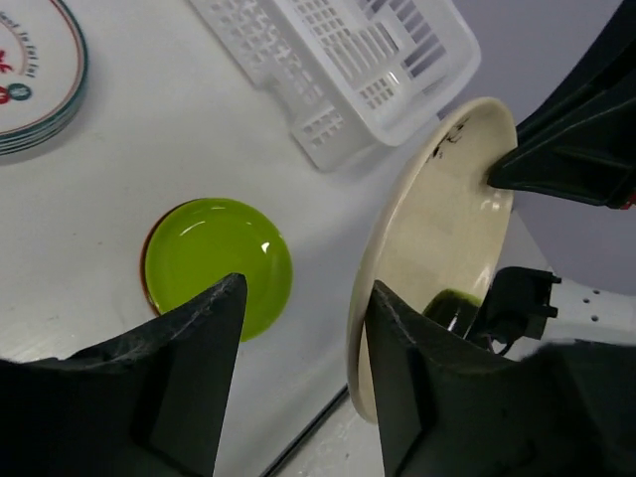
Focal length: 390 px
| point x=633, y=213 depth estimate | 62.3 centimetres. |
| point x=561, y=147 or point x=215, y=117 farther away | Point x=215, y=117. |
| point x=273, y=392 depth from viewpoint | 42.1 centimetres. |
